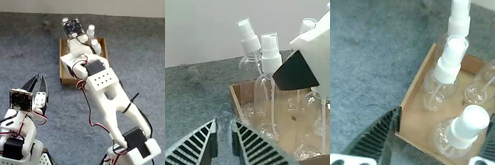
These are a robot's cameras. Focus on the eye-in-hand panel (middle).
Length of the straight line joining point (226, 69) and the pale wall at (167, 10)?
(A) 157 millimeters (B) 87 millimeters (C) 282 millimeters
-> (A)
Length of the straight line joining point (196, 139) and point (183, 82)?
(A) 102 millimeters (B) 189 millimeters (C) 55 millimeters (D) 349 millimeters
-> (D)
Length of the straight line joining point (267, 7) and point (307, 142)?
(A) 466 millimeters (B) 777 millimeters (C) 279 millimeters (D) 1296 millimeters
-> (C)
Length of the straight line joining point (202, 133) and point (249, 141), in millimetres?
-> 24 millimeters
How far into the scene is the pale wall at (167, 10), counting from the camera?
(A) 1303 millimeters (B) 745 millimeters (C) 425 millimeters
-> (C)
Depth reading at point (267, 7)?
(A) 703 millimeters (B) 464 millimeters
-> (B)
